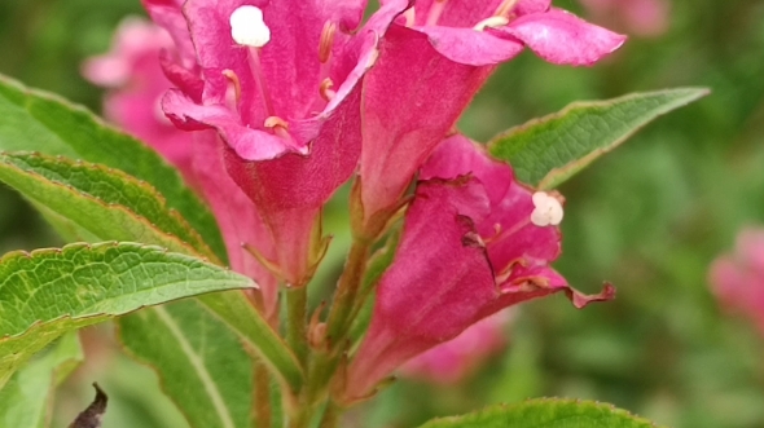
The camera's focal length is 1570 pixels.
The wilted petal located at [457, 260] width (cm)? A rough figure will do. Around 2 cm.
